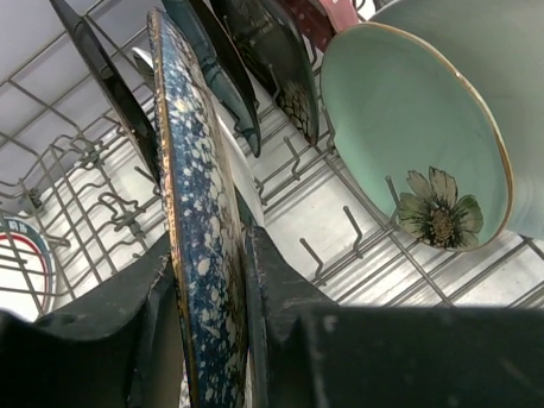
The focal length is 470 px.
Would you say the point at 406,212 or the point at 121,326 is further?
the point at 406,212

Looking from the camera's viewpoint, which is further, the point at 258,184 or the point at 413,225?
the point at 258,184

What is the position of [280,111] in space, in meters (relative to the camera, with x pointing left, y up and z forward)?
(-0.010, 0.105, 0.524)

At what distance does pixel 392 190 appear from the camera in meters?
0.408

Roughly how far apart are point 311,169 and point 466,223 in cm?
18.8

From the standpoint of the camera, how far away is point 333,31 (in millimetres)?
384

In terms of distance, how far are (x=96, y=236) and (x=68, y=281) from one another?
0.072 metres

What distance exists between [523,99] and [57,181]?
529 mm

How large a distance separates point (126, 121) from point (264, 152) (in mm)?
231

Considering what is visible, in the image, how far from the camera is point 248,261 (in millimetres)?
109

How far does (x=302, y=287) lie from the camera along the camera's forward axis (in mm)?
92

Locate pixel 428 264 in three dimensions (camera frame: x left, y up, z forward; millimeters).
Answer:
(-146, -57, 454)

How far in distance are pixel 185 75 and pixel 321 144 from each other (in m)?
0.393

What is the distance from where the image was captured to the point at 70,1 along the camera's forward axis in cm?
44.7

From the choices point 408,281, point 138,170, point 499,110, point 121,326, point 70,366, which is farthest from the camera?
point 138,170

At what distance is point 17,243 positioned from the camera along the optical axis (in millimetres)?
579

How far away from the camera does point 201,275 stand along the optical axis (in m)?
0.105

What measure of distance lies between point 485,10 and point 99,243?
453 mm

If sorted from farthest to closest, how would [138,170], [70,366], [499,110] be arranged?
[138,170]
[499,110]
[70,366]

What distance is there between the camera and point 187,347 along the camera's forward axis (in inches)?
3.88

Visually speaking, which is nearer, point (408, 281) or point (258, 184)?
point (408, 281)

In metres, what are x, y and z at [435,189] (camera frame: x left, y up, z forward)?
(-0.133, 0.012, 0.391)

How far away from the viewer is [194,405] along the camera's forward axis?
0.096 m
